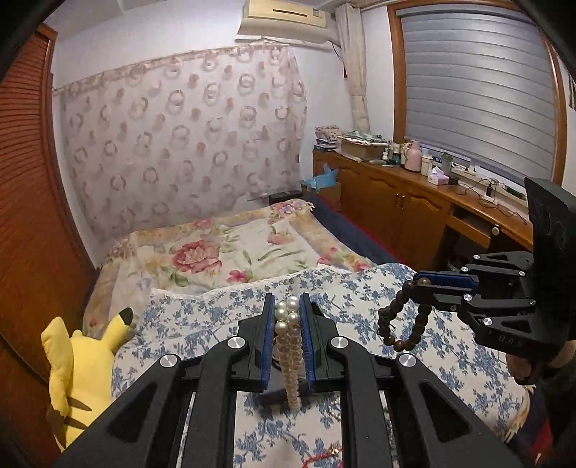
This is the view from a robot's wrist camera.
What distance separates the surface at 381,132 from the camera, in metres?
Roughly 1.802 m.
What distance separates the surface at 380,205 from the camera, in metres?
Roughly 1.614 m.
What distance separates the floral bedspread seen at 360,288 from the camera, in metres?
Roughly 0.450 m.
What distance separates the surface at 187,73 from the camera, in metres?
Roughly 1.304 m.
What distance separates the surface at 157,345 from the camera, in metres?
Roughly 0.327 m.
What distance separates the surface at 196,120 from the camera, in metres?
Roughly 1.567 m.
